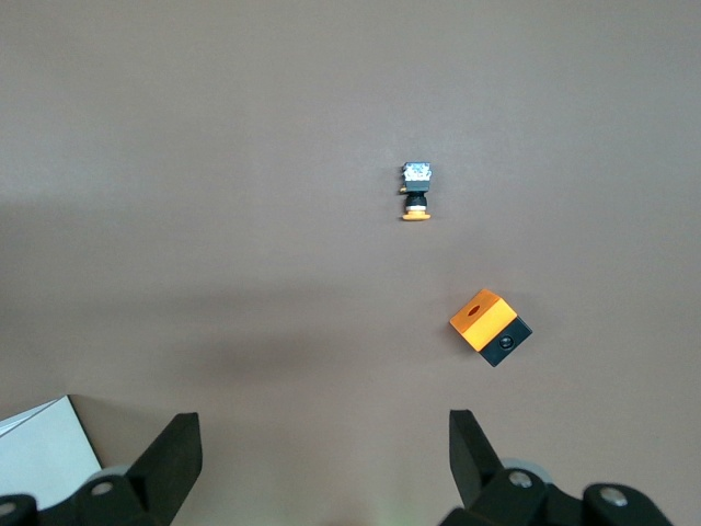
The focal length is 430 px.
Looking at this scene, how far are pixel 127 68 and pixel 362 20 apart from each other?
330 mm

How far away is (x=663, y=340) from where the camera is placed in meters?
0.633

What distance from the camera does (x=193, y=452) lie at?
149 millimetres

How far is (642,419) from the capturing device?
65.0 cm

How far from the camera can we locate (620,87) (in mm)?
585

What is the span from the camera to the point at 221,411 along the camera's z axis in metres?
0.646

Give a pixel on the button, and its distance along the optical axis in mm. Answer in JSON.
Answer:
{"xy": [416, 192], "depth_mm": 583}

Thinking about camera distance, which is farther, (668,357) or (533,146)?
(668,357)

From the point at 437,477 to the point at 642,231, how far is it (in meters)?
0.482

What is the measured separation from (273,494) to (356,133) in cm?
56.9

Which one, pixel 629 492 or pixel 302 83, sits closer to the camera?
pixel 629 492

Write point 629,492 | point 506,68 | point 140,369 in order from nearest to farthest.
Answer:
1. point 629,492
2. point 506,68
3. point 140,369

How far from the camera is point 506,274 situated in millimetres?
619

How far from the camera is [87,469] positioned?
0.621 metres

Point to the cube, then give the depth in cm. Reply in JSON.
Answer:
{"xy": [491, 328], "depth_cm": 55.2}

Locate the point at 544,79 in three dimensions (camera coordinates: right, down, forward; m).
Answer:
(0.266, -0.257, 0.584)

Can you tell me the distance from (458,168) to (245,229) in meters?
0.316

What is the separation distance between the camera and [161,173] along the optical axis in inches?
23.64

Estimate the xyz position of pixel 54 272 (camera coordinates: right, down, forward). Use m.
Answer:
(-0.439, 0.011, 0.617)
